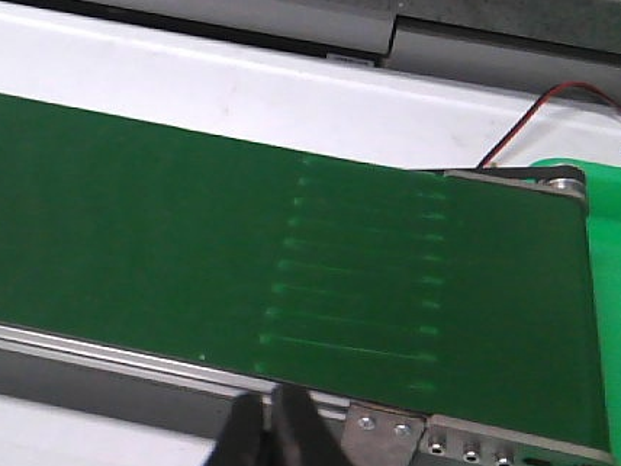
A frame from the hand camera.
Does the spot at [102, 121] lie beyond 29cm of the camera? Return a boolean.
True

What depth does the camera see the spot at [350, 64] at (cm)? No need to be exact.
That's 58cm.

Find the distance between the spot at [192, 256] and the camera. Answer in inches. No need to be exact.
The camera is 14in from the spot at [192, 256].

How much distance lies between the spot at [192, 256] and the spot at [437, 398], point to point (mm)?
roughly 133mm

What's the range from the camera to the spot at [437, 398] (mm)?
Close to 311mm.

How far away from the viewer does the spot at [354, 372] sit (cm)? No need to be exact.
I'd say 32cm.

